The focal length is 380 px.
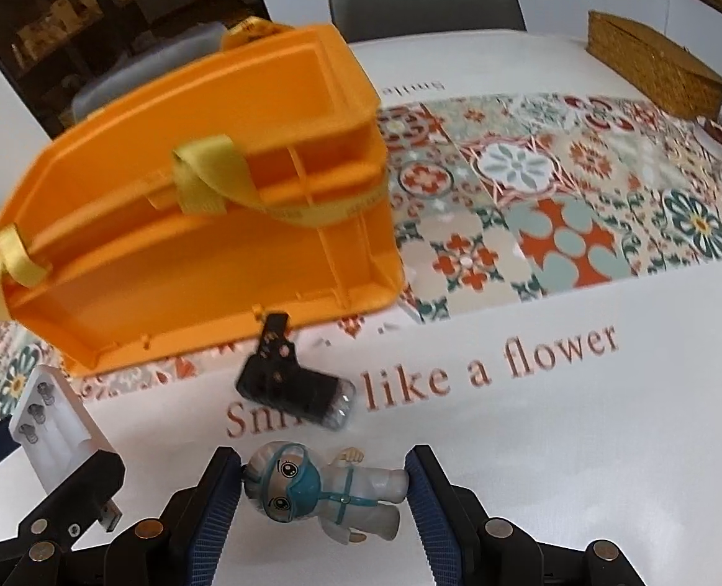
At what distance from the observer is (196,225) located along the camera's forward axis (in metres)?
0.167

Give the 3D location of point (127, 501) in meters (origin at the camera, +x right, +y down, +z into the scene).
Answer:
(-0.164, 0.143, 0.203)

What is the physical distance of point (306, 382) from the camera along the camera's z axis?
0.708 feet

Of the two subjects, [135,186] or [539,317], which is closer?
[135,186]

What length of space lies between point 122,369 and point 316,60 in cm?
29.8

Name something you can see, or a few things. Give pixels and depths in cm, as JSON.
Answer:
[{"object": "white table", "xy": [565, 458], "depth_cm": 18.8}, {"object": "patterned runner", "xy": [553, 209], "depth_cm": 29.6}, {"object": "small figurine", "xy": [323, 492], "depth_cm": 9.8}]

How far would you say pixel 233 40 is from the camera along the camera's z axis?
0.242 metres

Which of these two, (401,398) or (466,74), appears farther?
(466,74)

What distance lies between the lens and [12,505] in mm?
202

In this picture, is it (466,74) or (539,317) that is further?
(466,74)

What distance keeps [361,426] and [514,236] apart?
0.614 ft

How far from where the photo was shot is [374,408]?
8.81 inches

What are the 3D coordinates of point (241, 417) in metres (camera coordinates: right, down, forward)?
(-0.078, 0.080, 0.232)

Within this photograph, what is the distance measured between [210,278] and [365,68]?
45.8 centimetres

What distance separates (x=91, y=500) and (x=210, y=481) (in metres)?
0.064

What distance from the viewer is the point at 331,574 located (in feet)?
0.554

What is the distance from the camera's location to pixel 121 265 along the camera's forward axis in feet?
0.622

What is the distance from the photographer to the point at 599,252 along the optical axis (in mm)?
267
